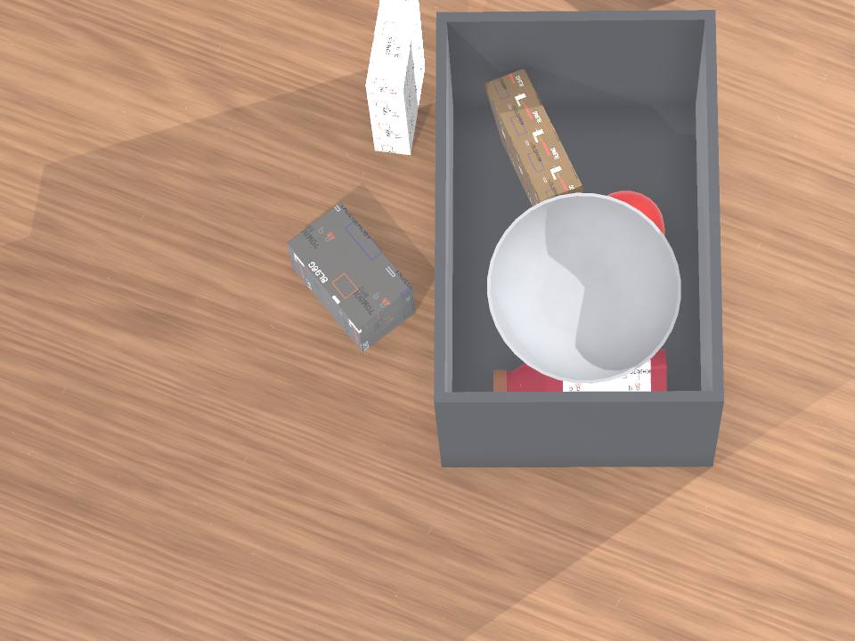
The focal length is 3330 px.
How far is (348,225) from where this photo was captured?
319.6 cm

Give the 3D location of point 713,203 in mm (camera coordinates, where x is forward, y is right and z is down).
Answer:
(3039, 261, -107)

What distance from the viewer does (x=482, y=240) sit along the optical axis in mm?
3265

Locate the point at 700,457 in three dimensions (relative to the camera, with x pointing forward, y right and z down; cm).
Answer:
(315.8, 25.9, 13.0)

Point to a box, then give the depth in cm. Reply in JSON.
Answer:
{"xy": [395, 76], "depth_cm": 313.8}

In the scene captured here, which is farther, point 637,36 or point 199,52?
point 199,52

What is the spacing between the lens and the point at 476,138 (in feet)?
10.82

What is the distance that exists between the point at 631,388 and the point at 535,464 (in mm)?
122

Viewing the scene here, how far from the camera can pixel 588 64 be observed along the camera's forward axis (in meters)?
3.20

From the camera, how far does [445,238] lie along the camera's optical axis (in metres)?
3.04

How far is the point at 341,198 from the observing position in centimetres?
328.7

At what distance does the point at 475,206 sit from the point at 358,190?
0.12m

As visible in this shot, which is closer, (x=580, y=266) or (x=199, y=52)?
(x=580, y=266)

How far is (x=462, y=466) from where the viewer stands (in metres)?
3.19

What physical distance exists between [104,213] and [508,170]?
0.40 meters

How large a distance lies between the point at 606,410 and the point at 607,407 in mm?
11

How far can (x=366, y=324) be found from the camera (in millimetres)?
3171
